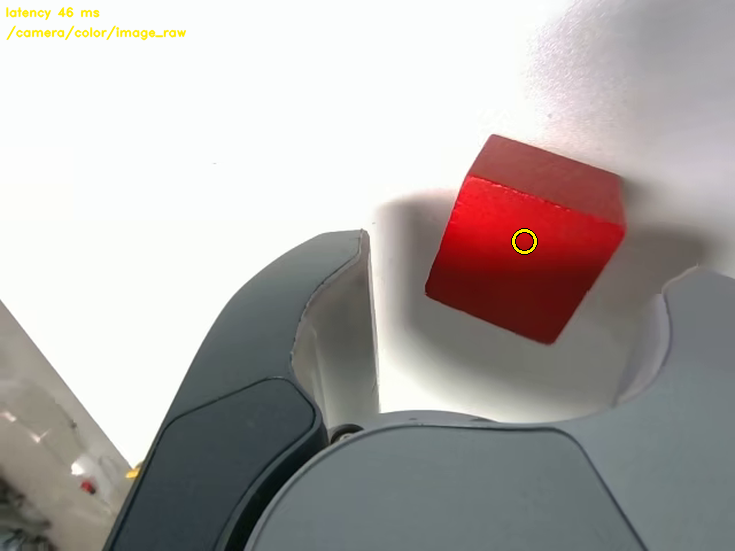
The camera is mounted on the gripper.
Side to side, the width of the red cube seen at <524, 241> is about 3.9 cm.
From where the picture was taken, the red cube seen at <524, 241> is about 11.4 cm away.
